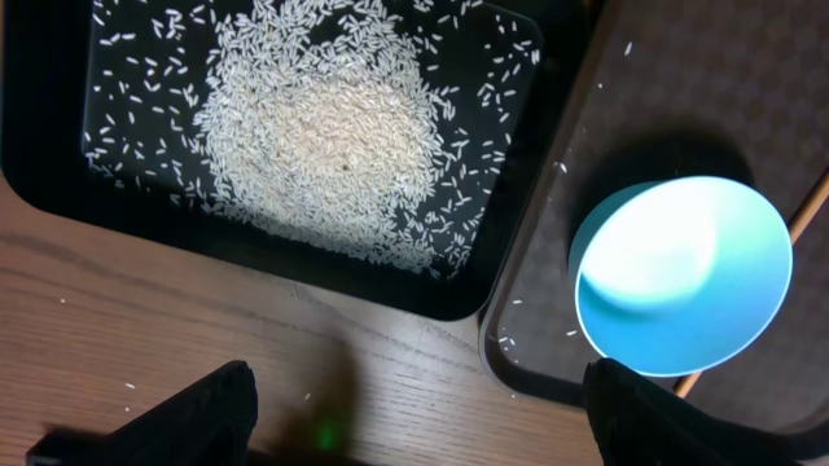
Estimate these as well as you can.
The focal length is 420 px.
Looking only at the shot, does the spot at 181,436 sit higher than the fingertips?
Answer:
no
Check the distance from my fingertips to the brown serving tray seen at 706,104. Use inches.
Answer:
10.2
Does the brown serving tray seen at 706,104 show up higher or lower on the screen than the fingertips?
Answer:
higher
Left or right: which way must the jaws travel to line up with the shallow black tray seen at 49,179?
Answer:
left
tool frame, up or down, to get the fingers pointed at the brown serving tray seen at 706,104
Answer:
up
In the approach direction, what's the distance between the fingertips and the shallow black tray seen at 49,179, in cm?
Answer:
15.8
